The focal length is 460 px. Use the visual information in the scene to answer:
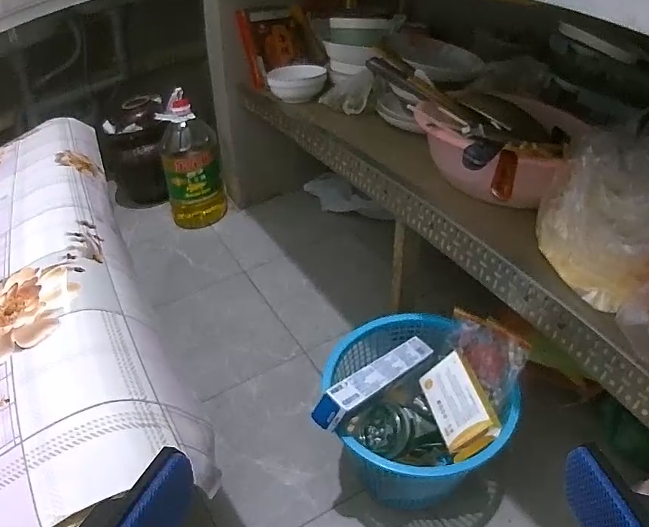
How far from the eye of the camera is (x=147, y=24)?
131.9cm

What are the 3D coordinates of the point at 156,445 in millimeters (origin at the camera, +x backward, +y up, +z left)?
(-234, -98, 97)

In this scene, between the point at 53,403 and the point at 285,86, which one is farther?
the point at 285,86

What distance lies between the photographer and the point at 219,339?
3.022ft

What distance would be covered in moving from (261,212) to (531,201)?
2.793 ft

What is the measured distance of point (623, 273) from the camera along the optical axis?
403mm

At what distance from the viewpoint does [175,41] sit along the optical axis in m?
1.43

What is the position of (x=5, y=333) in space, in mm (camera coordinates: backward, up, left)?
(-294, -43, 249)

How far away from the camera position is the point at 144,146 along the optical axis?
1.24 m

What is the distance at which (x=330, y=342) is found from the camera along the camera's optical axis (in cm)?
90.0

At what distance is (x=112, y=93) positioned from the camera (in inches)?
54.43

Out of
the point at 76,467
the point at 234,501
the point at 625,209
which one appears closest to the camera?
the point at 76,467

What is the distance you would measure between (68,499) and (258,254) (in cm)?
95.6

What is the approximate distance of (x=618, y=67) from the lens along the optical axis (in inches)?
22.82

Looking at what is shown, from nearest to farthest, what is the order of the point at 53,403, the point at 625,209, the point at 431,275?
the point at 53,403 → the point at 625,209 → the point at 431,275

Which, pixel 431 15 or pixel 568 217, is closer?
pixel 568 217

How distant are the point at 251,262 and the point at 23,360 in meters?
0.85

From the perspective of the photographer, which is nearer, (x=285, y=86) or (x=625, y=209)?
(x=625, y=209)

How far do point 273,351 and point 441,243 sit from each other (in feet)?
1.41

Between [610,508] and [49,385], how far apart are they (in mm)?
299

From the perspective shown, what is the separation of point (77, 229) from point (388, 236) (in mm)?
861

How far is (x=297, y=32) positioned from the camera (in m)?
1.04

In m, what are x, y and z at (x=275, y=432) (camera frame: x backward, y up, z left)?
(-0.748, -0.283, 0.088)
